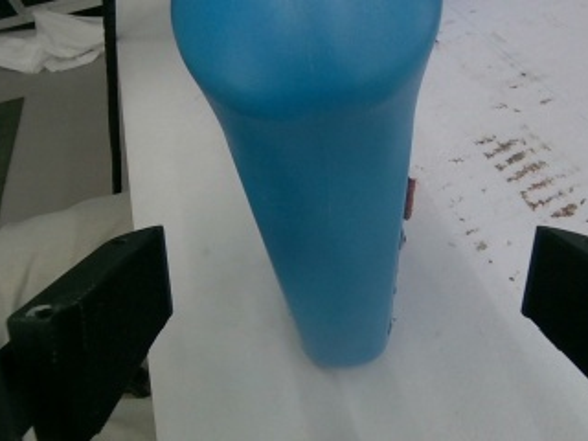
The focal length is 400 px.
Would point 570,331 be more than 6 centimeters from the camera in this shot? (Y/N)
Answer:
Y
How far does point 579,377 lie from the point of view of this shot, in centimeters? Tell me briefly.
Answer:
The estimated depth of point 579,377 from the camera is 17.0 centimeters.
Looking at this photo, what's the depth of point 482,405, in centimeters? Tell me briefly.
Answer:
The camera sees point 482,405 at a depth of 16.9 centimeters.
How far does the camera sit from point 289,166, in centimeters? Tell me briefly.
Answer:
The camera sees point 289,166 at a depth of 7.6 centimeters.
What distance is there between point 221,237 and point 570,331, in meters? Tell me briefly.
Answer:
distance from point 221,237 to point 570,331 is roughly 0.188 meters
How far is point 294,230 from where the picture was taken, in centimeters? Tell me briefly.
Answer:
From the lens, point 294,230 is about 9.4 centimeters away.
